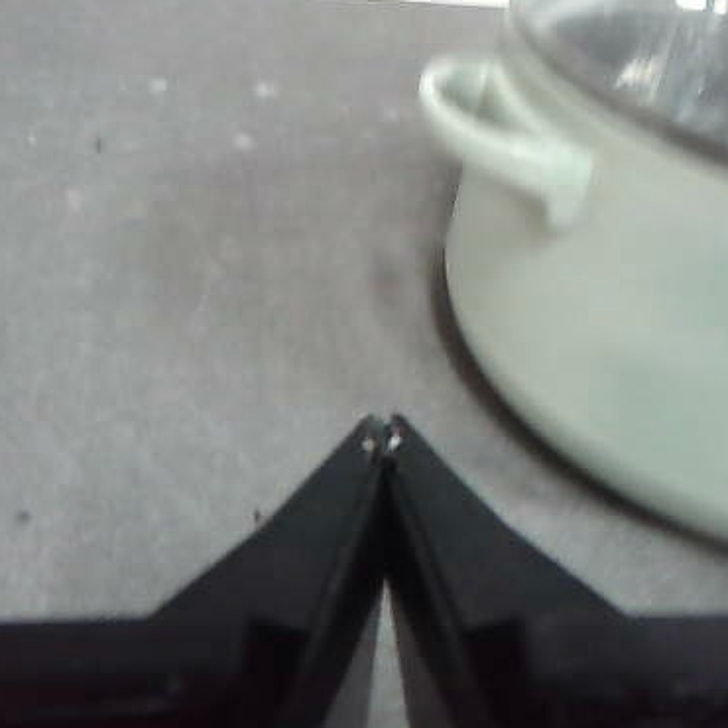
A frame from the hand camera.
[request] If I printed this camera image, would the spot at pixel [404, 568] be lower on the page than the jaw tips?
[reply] Yes.
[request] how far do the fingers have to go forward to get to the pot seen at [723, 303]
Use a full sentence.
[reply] The along-axis distance from the fingertips to the pot seen at [723, 303] works out to 108 millimetres.
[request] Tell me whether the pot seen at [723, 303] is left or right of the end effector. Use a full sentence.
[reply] From the hand's current position, the pot seen at [723, 303] is to the right.
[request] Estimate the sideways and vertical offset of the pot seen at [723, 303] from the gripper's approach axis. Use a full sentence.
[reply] The alignment correction needed for the pot seen at [723, 303] in the gripper frame is 92 millimetres to the right and 23 millimetres down.
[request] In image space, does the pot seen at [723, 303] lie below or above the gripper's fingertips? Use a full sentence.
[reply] The pot seen at [723, 303] appears above the gripper's fingertips in the photo.
